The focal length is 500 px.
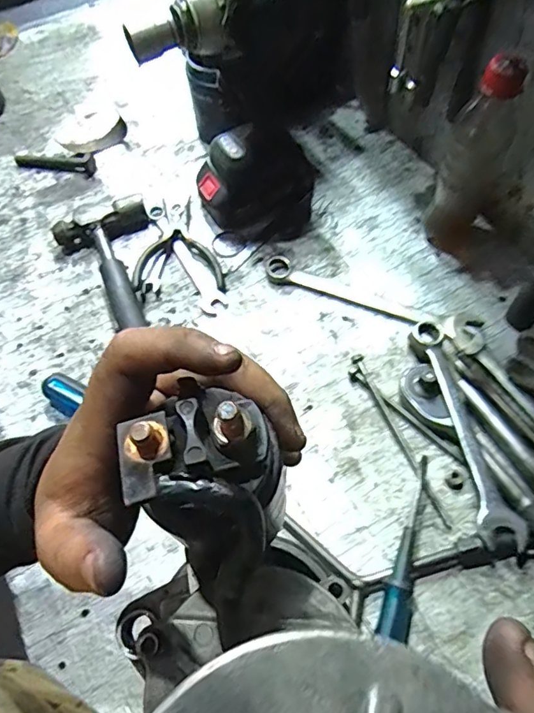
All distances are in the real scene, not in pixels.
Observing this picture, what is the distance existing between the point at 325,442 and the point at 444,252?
255 mm

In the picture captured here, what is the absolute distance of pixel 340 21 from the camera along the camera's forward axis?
61.1cm

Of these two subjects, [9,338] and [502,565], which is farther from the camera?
[9,338]

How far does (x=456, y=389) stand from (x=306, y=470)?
150mm

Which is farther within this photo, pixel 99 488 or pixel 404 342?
pixel 404 342

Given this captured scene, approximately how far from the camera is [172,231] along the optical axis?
57.2cm

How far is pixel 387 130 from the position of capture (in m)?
0.64

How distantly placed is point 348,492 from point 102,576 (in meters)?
0.31

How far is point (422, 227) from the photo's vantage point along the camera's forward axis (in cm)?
56.1

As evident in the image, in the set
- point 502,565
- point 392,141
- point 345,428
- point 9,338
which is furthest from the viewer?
point 392,141

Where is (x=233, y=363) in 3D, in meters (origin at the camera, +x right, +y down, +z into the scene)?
(-0.011, 0.002, 0.162)

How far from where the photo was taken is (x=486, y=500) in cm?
39.4

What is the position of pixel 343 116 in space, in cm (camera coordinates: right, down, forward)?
(10.1, -31.8, 66.4)

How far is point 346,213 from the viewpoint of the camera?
0.58 metres

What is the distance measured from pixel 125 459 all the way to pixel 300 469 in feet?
0.99

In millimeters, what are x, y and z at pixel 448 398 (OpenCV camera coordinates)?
(156, 36, 434)

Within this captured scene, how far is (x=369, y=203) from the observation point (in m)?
0.59

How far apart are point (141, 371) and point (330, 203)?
1.546ft

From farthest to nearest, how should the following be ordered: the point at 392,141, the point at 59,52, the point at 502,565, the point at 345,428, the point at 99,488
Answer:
1. the point at 59,52
2. the point at 392,141
3. the point at 345,428
4. the point at 502,565
5. the point at 99,488

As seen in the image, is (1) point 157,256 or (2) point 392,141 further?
(2) point 392,141

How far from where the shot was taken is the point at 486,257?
1.777ft

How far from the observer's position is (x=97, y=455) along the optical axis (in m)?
0.18

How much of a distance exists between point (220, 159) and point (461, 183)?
24.8 cm
